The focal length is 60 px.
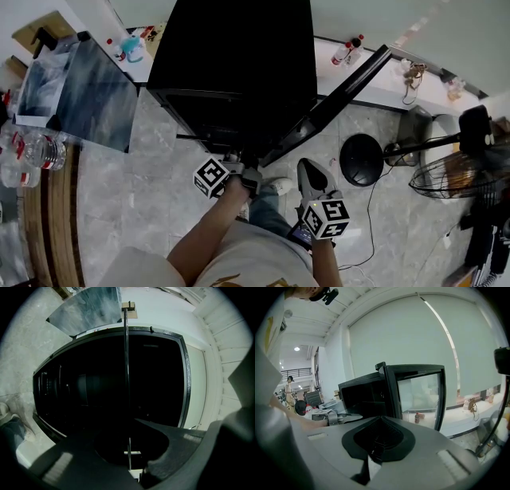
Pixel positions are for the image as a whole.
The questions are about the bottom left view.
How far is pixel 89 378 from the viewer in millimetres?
408

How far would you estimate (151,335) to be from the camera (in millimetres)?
116

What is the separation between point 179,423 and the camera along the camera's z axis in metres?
0.129

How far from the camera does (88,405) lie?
434 millimetres

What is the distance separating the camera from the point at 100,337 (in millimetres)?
121

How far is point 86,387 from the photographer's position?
41.7 cm

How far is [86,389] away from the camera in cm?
41.9

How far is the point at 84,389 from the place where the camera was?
41.9cm
